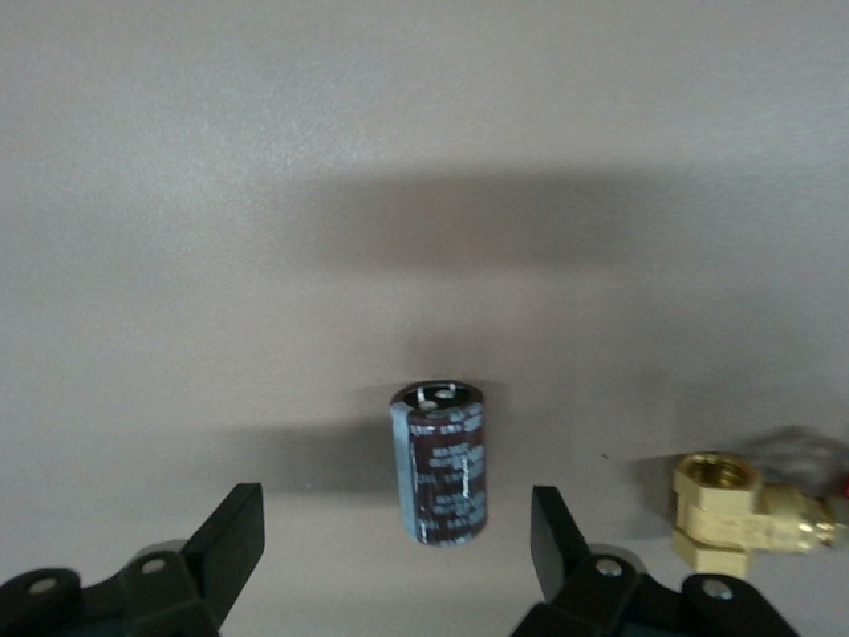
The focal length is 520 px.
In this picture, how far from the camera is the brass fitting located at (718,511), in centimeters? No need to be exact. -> That's 17 cm.
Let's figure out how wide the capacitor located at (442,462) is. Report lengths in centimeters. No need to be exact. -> 3 cm or so.
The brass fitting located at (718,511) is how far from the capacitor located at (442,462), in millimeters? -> roughly 93 mm
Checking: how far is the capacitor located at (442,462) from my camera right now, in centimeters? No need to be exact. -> 16 cm, roughly.
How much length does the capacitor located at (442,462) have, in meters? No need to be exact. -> I'd put the capacitor located at (442,462) at 0.05 m.
